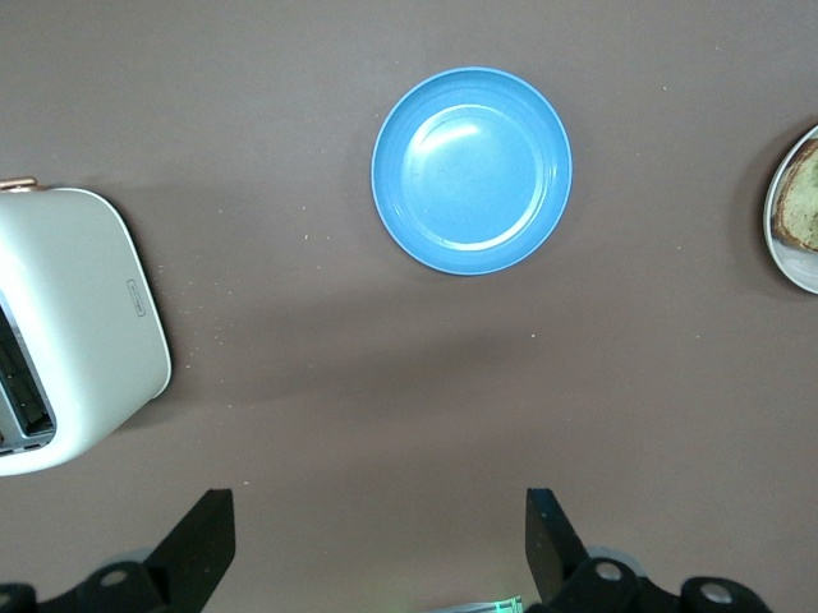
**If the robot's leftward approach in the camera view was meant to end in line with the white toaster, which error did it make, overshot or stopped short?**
stopped short

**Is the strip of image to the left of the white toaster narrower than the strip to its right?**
yes

